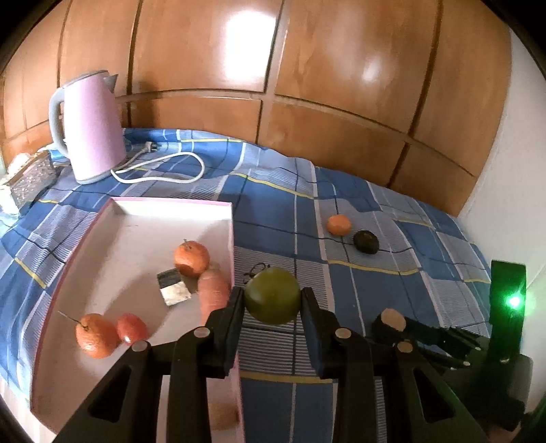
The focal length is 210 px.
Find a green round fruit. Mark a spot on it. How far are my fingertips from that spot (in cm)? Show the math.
Where the fingertips would meet: at (270, 292), depth ~ 13.1 cm
Green round fruit: at (272, 295), depth ~ 10.5 cm
Ahead = object depth - fingertip depth = 10.5 - 13.1 = -2.6 cm
Right of the fingertips ~ 0.1 cm
Down from the fingertips ~ -0.5 cm
Straight-line distance = sqrt(ahead**2 + right**2 + down**2) = sqrt((-2.6)**2 + 0.1**2 + (-0.5)**2) = 2.6 cm
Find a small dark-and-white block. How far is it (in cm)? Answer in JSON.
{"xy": [173, 287], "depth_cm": 16.6}
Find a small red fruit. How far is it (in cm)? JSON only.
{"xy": [132, 328], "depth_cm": 13.0}
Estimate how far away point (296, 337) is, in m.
0.181
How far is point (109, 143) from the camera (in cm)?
30.6
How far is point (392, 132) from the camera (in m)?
0.424
